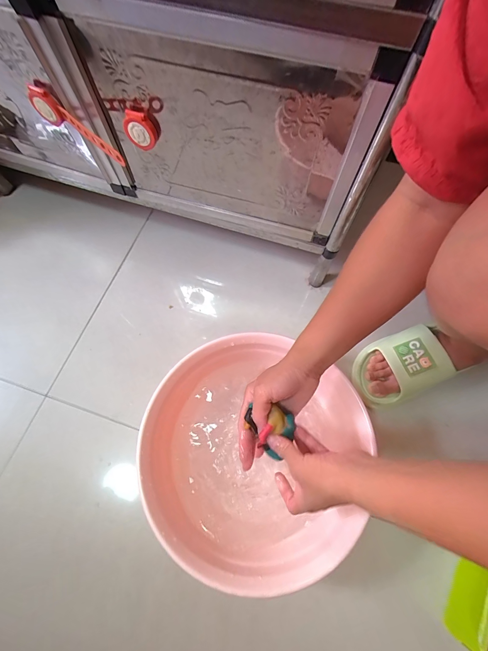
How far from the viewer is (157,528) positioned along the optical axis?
0.35 metres

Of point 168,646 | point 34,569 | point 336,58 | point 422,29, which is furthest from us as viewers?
point 34,569

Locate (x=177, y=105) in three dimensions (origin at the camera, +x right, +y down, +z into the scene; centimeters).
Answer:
(-8.0, -26.7, 34.7)

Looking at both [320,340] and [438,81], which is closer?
[438,81]

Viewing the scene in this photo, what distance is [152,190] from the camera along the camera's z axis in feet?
1.62

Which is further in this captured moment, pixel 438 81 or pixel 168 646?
pixel 168 646

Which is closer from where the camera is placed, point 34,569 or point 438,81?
point 438,81

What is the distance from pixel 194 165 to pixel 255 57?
170mm

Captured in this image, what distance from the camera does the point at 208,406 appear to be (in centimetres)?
49.0

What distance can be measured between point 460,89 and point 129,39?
0.32m

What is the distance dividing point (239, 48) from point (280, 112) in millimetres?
67

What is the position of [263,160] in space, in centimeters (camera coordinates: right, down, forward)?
(2.6, -21.8, 37.7)

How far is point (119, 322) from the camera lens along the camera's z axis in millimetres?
570

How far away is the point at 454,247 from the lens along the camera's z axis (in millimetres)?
181

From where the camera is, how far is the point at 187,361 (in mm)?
431

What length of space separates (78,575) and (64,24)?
71.5 cm

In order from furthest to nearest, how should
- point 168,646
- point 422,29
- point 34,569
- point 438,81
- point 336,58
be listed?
point 34,569 → point 168,646 → point 336,58 → point 422,29 → point 438,81

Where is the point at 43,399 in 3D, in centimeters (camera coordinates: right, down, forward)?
(-35.9, 13.2, 51.2)

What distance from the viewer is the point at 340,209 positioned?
406 millimetres

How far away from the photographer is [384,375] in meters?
0.50

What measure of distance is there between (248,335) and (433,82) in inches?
13.19

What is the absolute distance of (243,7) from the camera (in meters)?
0.25

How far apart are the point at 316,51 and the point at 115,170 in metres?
0.35
